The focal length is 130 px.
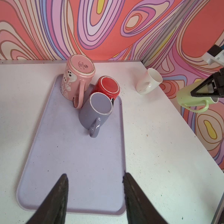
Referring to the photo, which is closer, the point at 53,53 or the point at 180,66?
the point at 53,53

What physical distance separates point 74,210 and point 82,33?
1.764 feet

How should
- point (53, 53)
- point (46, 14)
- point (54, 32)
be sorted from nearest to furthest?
point (46, 14)
point (54, 32)
point (53, 53)

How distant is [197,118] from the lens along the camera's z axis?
73.5cm

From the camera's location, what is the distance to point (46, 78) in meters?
0.408

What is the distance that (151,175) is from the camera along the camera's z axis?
1.438 ft

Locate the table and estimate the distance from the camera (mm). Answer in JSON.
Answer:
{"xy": [148, 135], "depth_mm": 523}

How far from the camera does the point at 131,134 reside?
1.568ft

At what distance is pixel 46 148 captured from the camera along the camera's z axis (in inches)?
12.05

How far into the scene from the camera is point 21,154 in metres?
0.273

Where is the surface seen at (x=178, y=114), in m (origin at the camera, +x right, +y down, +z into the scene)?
(0.346, 0.012, 0.716)

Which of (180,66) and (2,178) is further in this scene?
(180,66)

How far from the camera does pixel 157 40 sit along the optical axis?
77.6cm

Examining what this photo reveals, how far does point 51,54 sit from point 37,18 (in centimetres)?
12.8

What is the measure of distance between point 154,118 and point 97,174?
0.361 meters

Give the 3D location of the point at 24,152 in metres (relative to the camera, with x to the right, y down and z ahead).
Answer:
(-0.212, 0.092, 0.278)

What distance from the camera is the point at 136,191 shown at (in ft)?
0.248

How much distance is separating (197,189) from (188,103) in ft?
0.992
